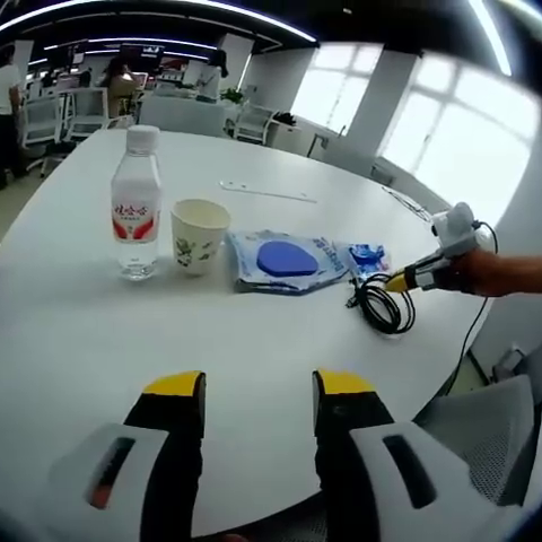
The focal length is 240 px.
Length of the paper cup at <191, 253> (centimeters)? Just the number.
9
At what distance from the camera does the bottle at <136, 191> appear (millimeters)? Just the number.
191
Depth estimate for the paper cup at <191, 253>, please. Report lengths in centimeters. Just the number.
27
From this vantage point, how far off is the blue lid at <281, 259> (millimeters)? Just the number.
372
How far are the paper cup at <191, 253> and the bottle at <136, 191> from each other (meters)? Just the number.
0.10
